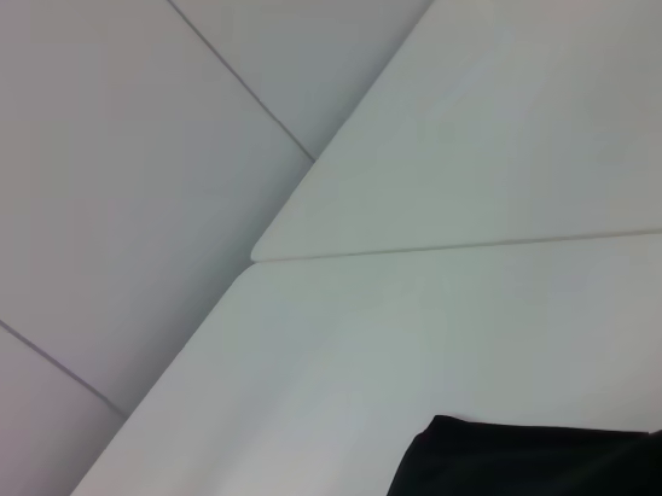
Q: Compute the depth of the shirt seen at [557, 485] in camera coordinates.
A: 352 mm.
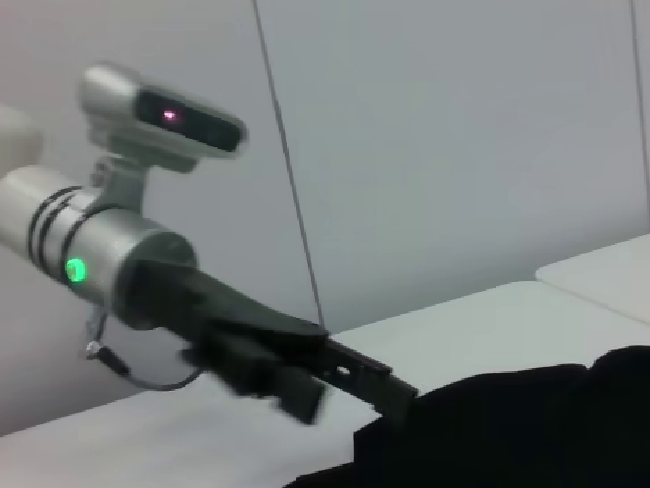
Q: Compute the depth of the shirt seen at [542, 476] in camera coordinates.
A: 503 mm.
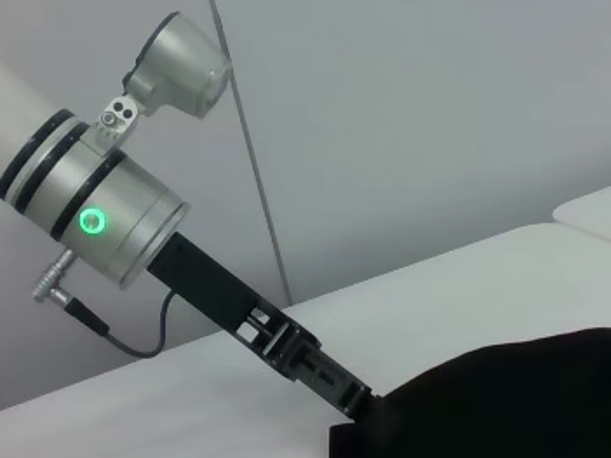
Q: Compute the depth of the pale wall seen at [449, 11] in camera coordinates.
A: 842 mm.
